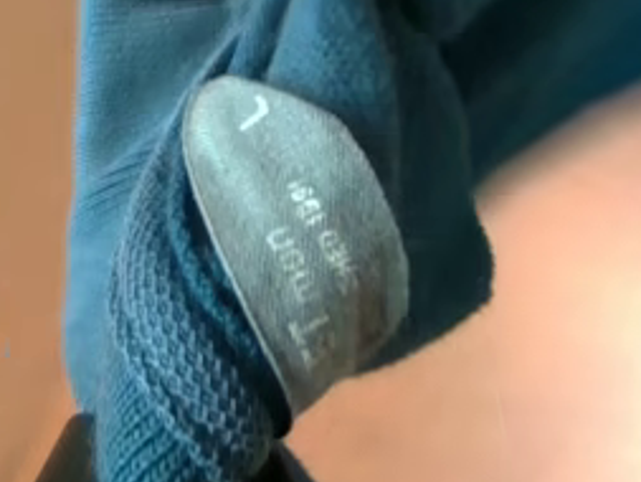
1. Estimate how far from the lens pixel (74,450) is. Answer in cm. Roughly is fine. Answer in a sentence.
Along the camera's viewing axis, pixel (74,450) is 8 centimeters out.
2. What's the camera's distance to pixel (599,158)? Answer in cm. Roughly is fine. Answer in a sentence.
The picture puts pixel (599,158) at a depth of 48 centimeters.
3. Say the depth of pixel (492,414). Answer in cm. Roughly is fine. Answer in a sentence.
The camera sees pixel (492,414) at a depth of 49 centimeters.
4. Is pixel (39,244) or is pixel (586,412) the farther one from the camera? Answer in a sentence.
Looking at pixel (39,244) and pixel (586,412), the one further back is pixel (39,244).
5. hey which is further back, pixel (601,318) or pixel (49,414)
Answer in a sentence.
As for pixel (601,318) and pixel (49,414), the farther away is pixel (49,414).
